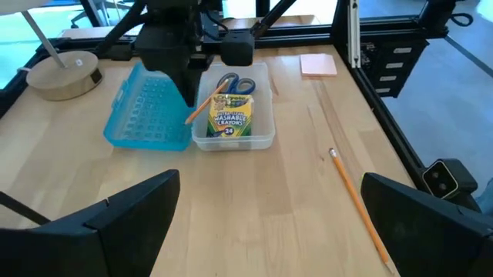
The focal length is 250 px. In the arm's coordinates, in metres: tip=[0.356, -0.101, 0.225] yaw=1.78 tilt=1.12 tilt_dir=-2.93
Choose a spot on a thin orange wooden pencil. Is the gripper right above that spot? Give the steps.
Thin orange wooden pencil: pixel (190, 118)
Spot straight below the gripper: below the picture
Gap right in the picture ≈ -0.113 m
Gap up in the picture ≈ 0.267 m
Picture right, in the arm's axes = (cos(yaw), sin(yaw)) = (cos(1.78), sin(1.78)) = (-0.208, 0.978)
Picture up, in the arm's axes = (-sin(yaw), cos(yaw)) = (-0.978, -0.208)
Move = gap right × picture right + gap up × picture up = -0.113 × (-0.208, 0.978) + 0.267 × (-0.978, -0.208) = (-0.238, -0.166) m
Goal = tip + move = (0.356, -0.101) + (-0.238, -0.166) = (0.118, -0.267) m
Distance to move = √((-0.238)² + (-0.166)²) = 0.290 m
Lined up (within 0.02 m)? 0.290 ≥ 0.02, so no
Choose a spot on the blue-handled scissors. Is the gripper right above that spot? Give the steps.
Blue-handled scissors: pixel (240, 85)
Spot straight below the gripper: below the picture
Gap right in the picture ≈ -0.028 m
Gap up in the picture ≈ 0.382 m
Picture right, in the arm's axes = (cos(yaw), sin(yaw)) = (cos(1.78), sin(1.78)) = (-0.208, 0.978)
Picture up, in the arm's axes = (-sin(yaw), cos(yaw)) = (-0.978, -0.208)
Move = gap right × picture right + gap up × picture up = -0.028 × (-0.208, 0.978) + 0.382 × (-0.978, -0.208) = (-0.368, -0.107) m
Goal = tip + move = (0.356, -0.101) + (-0.368, -0.107) = (-0.012, -0.208) m
Distance to move = √((-0.368)² + (-0.107)²) = 0.383 m
Lined up (within 0.02 m)? 0.383 ≥ 0.02, so no
